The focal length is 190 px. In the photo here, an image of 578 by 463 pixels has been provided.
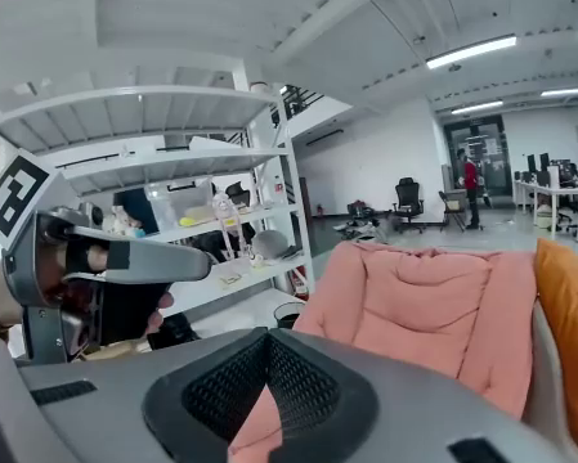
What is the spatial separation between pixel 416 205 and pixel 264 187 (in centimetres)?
354.1

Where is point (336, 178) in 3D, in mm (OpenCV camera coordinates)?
(1309, -1447, 5170)

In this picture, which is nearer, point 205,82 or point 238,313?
point 238,313

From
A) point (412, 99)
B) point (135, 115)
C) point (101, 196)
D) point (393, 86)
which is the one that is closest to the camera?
point (135, 115)

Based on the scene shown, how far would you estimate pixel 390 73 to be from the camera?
2614 mm

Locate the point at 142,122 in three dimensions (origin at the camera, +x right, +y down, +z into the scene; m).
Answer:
(-1.049, -0.798, 1.072)

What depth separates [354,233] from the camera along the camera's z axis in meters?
3.231

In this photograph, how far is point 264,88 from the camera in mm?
1272

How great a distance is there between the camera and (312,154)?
556.6cm

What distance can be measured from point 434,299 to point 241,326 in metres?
1.325

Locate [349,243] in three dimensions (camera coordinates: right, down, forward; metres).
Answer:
(0.231, 0.047, 0.733)

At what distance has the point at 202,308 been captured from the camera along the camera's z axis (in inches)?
62.32

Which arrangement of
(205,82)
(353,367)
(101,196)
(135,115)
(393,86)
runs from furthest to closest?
(393,86) > (205,82) > (101,196) > (135,115) > (353,367)

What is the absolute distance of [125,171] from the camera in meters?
0.863

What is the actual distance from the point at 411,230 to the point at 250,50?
417.5cm

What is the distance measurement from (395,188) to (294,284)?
3.531m

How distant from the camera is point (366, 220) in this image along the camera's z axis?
4202 millimetres

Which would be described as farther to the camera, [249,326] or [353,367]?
[249,326]

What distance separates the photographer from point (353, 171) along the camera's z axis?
4.822 metres

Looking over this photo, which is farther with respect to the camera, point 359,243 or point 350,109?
point 350,109

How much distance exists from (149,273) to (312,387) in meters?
0.109

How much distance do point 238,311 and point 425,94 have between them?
206.67 inches

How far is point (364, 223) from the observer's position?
3.663 meters
